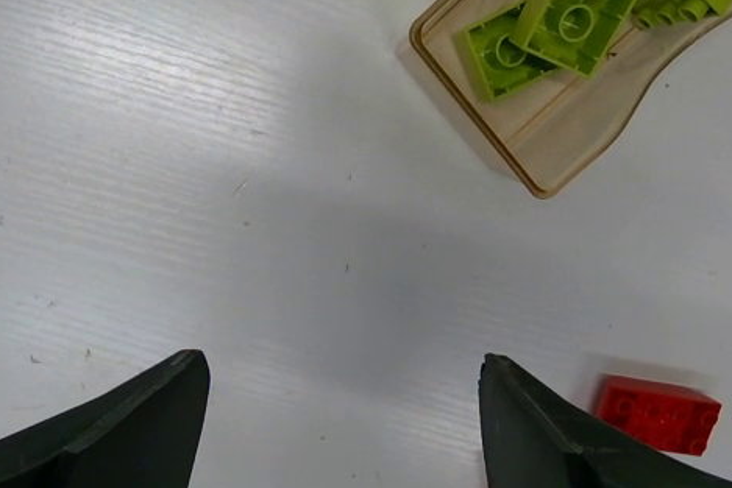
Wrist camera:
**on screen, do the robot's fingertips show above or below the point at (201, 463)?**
Above.

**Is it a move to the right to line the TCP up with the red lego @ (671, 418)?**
Yes.

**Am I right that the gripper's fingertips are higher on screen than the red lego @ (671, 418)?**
Yes.

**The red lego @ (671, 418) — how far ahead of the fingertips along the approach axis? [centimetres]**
Approximately 7 centimetres.

